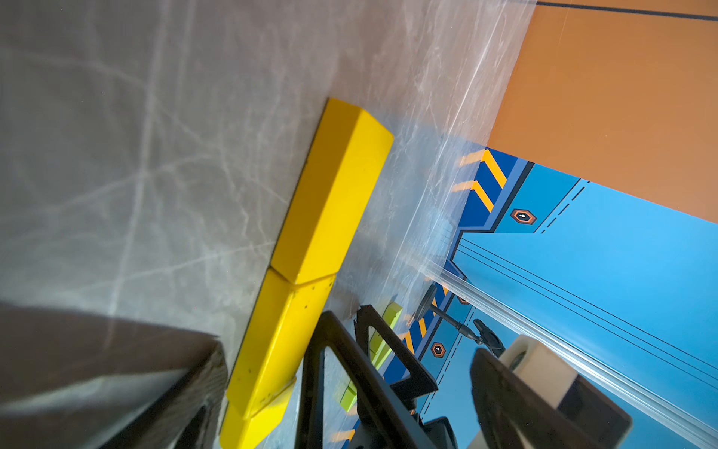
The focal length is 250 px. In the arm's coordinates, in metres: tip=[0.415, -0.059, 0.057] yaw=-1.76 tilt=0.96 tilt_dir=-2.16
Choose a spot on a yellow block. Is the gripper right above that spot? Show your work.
Yellow block: pixel (352, 141)
Going straight down, the gripper lands at: (303, 321)
Error right in the picture: about 0.034 m
Error up in the picture: about 0.062 m
Picture right, in the arm's axes = (cos(yaw), sin(yaw)) = (cos(-1.76), sin(-1.76)) = (-0.188, -0.982)
Picture up, in the arm's axes = (-sin(yaw), cos(yaw)) = (0.982, -0.188)
Move = error right * picture right + error up * picture up = 0.034 * (-0.188, -0.982) + 0.062 * (0.982, -0.188) = (0.054, -0.045) m
Goal = tip + move = (0.415, -0.059) + (0.054, -0.045) = (0.469, -0.104) m
Length of the move = sqrt(0.054^2 + (-0.045)^2) = 0.070 m
Lined up (within 0.02 m)? 0.070 >= 0.02, so no
